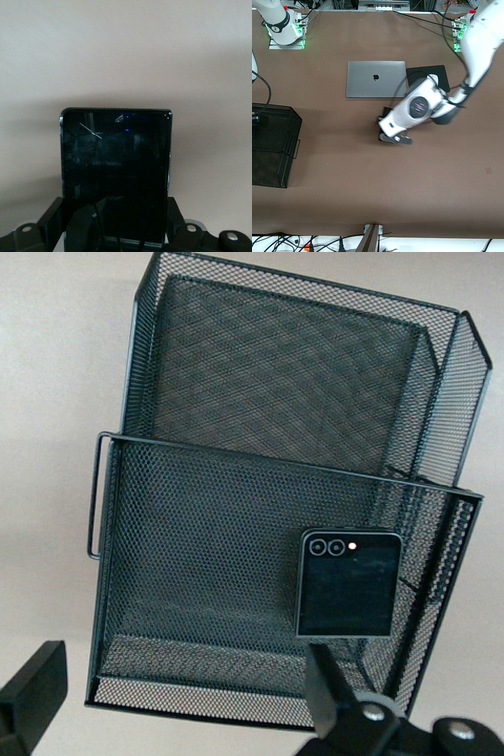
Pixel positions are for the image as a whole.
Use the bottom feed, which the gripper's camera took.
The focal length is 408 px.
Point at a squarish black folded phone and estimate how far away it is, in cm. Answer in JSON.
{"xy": [350, 584], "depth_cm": 29.3}
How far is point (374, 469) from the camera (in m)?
0.415
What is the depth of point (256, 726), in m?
0.298
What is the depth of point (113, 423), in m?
0.394
